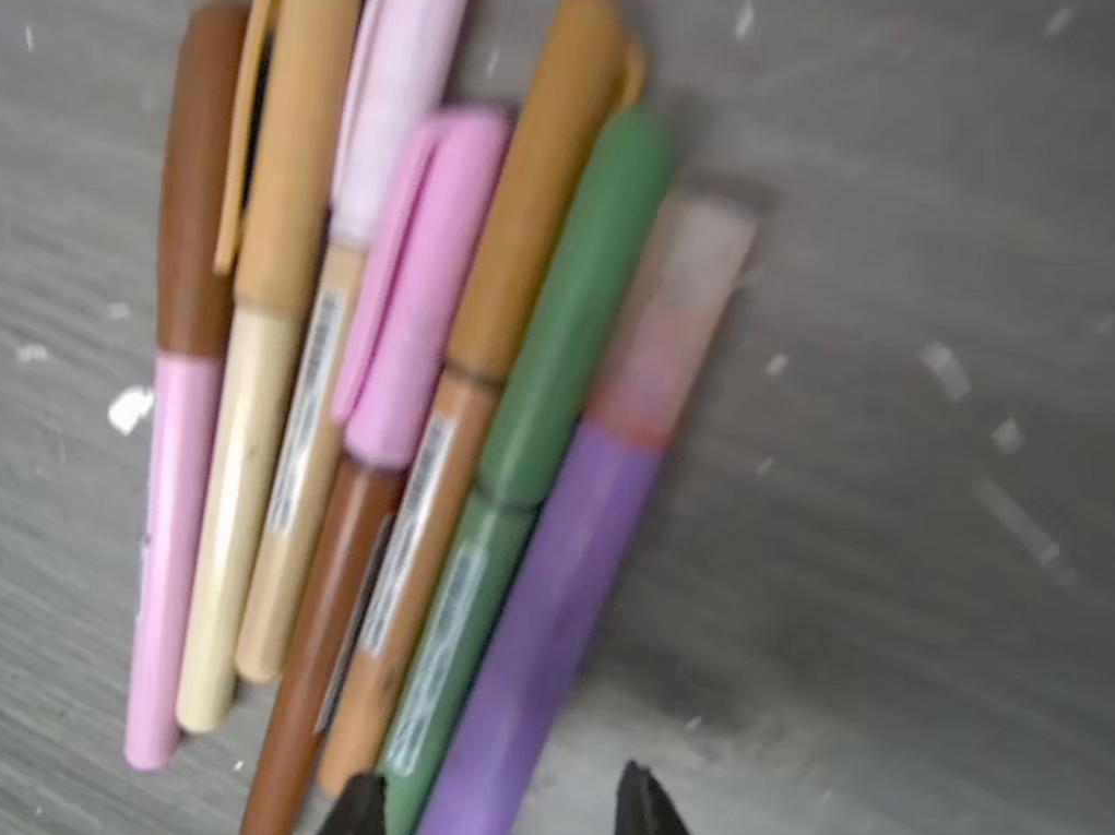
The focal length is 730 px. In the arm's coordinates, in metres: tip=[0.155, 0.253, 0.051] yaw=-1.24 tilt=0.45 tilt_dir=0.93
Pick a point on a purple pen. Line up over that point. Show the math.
Purple pen: pixel (530, 635)
Going straight down, the gripper lands at: (547, 692)
Offset right in the image: about -0.003 m
Offset up in the image: about 0.010 m
Image right, in the arm's axes = (cos(yaw), sin(yaw)) = (cos(-1.24), sin(-1.24)) = (0.325, -0.946)
Image up, in the arm's axes = (-sin(yaw), cos(yaw)) = (0.946, 0.325)
Move = offset right * image right + offset up * image up = -0.003 * (0.325, -0.946) + 0.010 * (0.946, 0.325) = (0.008, 0.006) m
Target = tip + move = (0.155, 0.253) + (0.008, 0.006) = (0.163, 0.259) m
Distance to move = sqrt(0.008^2 + 0.006^2) = 0.010 m
Already lined up (within 0.02 m)? 0.010 < 0.02, so yes
